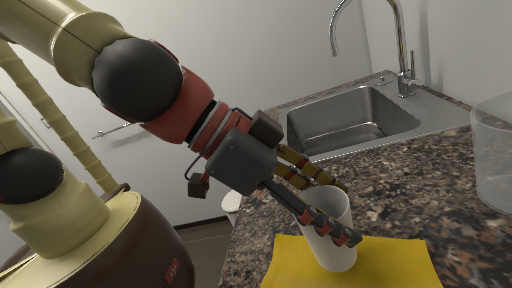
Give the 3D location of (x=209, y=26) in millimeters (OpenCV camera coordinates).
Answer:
(-264, -667, 1271)

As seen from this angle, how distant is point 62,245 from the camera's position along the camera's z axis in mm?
493

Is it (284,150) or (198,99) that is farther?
(284,150)

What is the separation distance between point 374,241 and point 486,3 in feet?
1.727

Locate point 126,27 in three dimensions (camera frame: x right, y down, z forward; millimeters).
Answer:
(-768, -691, 1327)

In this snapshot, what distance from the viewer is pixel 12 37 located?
8.45 inches

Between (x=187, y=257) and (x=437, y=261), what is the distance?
641 mm

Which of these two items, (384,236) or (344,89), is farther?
(344,89)

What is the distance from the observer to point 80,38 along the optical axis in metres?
0.199

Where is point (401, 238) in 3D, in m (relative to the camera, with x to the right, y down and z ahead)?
(0.228, 0.148, 0.350)

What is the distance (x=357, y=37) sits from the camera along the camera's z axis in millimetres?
1209

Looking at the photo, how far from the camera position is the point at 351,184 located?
0.492 m

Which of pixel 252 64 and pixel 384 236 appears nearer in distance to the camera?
pixel 384 236

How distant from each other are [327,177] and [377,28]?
103.1cm

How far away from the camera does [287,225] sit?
1.504ft

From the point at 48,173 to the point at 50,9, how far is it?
1.442 ft

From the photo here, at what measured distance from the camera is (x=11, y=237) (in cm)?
238.2

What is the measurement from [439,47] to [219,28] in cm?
103.8

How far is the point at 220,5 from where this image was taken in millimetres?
1216

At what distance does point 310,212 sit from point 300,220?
0.048ft

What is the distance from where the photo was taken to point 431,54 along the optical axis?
68.1cm

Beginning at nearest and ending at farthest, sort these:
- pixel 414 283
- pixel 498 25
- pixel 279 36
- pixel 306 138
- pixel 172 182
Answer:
pixel 414 283
pixel 498 25
pixel 306 138
pixel 279 36
pixel 172 182

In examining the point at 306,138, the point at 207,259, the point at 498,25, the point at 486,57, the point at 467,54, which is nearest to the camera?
the point at 498,25
